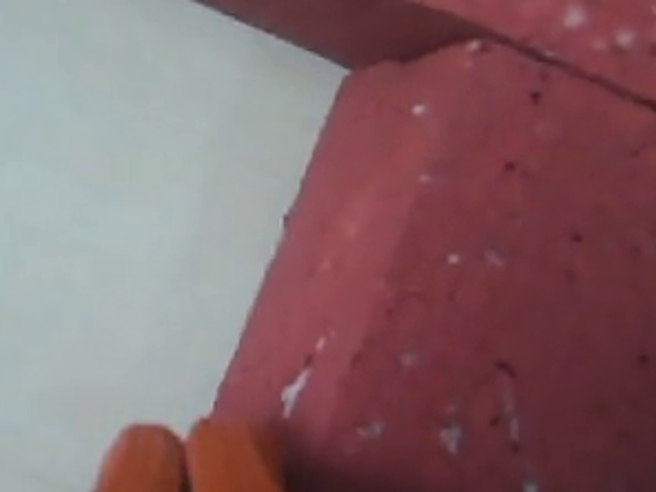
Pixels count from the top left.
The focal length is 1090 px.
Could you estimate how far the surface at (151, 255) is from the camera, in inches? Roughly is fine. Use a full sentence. From the viewpoint of this photo, the surface at (151, 255) is 6 in away.
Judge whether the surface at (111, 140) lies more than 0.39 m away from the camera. no
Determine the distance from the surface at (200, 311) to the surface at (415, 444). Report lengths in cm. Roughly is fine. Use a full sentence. The Euclidean distance from the surface at (200, 311) to the surface at (415, 444) measures 6 cm.
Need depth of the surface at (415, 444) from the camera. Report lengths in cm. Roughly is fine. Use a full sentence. The distance from the camera to the surface at (415, 444) is 12 cm.
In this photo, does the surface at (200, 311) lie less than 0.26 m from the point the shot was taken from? yes
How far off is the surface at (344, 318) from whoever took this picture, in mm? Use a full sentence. The surface at (344, 318) is at a depth of 123 mm.
